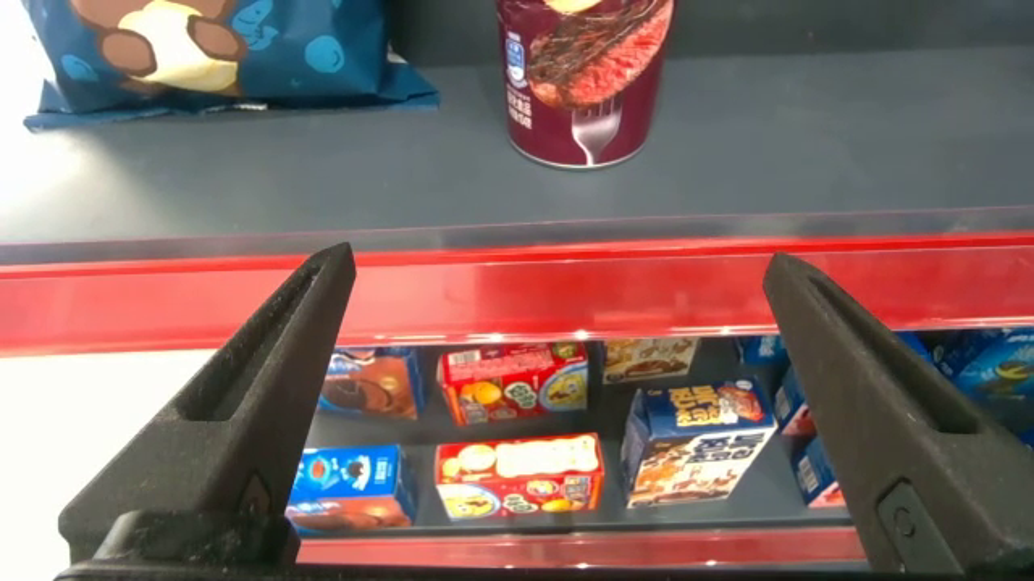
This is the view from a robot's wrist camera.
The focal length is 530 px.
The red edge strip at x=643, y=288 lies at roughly 8.1 inches from the camera.
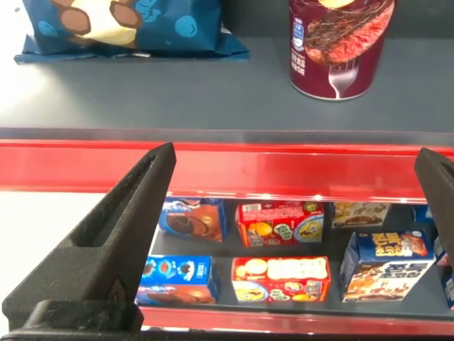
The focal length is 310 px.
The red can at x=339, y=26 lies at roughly 7.3 inches from the camera.
